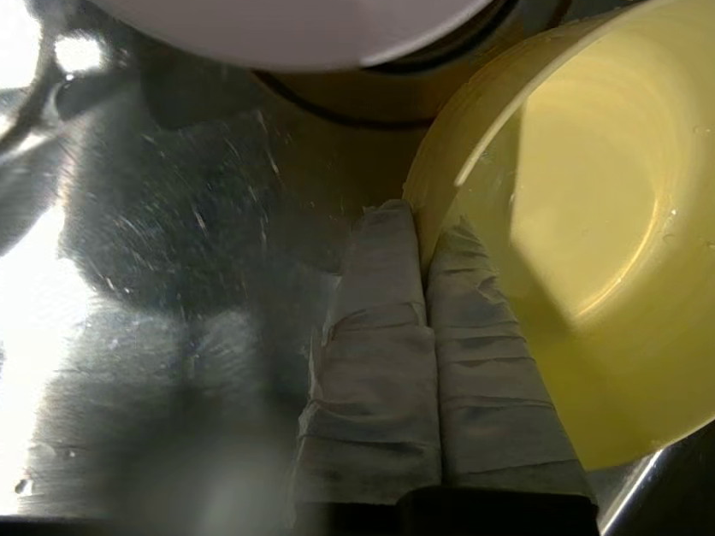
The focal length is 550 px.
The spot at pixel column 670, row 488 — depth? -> 29.4 cm.
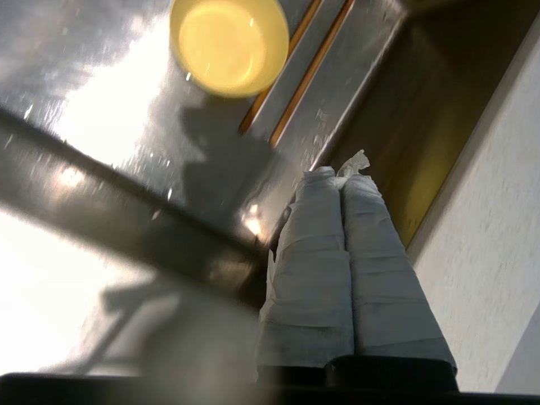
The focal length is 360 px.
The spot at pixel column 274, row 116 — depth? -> 43.8 cm.
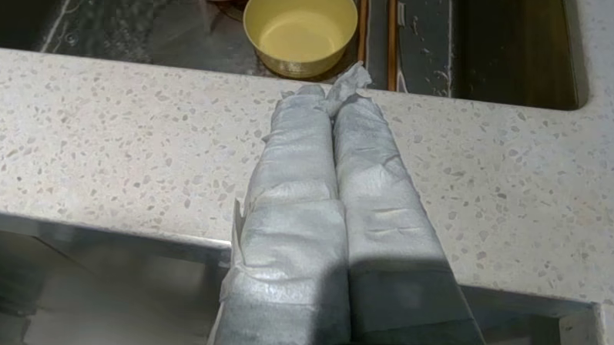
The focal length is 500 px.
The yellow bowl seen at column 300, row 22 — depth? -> 56.8 cm.
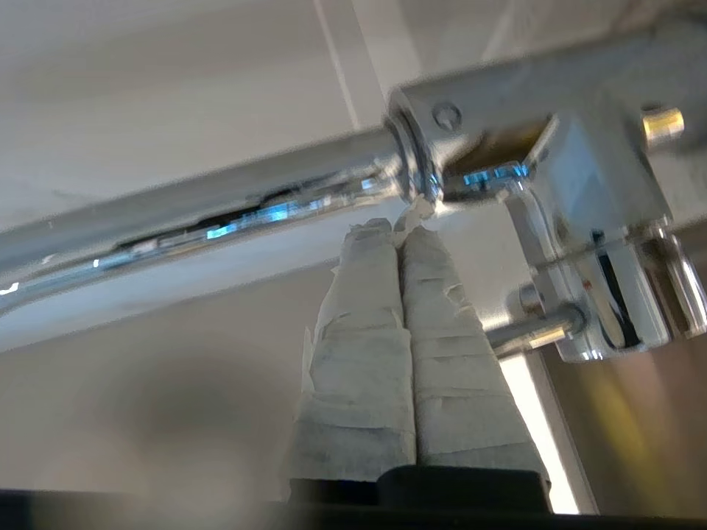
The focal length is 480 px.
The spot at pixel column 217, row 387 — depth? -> 51.2 cm.
